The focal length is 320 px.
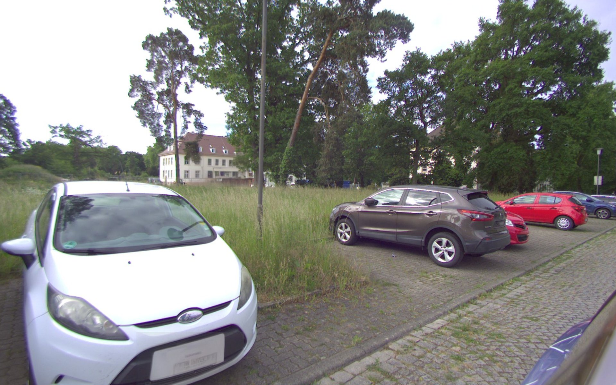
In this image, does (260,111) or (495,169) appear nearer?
(260,111)

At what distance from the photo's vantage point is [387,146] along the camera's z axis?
42.5 meters

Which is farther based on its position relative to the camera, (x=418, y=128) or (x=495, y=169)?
(x=495, y=169)

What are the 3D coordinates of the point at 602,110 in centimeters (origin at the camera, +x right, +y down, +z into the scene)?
(3218, -816, 3439)

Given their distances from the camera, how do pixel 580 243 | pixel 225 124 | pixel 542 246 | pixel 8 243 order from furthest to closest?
1. pixel 225 124
2. pixel 580 243
3. pixel 542 246
4. pixel 8 243

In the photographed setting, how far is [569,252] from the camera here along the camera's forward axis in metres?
8.30

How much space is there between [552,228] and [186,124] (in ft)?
143

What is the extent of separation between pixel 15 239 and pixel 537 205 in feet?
55.0

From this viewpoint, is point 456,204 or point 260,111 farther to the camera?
point 456,204

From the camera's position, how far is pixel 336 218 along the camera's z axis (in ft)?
28.2

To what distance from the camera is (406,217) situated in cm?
700

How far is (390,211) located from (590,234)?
30.5ft

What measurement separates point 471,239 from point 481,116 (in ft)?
156

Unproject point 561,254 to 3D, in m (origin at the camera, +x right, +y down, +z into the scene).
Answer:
(6.32, 1.55, 7.81)

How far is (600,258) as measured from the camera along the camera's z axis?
727 centimetres

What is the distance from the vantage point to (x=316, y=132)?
30.2 meters

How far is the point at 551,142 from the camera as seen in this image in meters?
40.0

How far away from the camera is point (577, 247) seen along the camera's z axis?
9.02 metres

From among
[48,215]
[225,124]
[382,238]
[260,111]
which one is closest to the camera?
[48,215]

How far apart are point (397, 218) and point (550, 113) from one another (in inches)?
1608

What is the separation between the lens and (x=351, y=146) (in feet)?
214

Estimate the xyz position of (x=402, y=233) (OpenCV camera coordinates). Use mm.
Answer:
(2186, 958, 7094)

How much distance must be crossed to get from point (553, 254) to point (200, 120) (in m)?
43.8
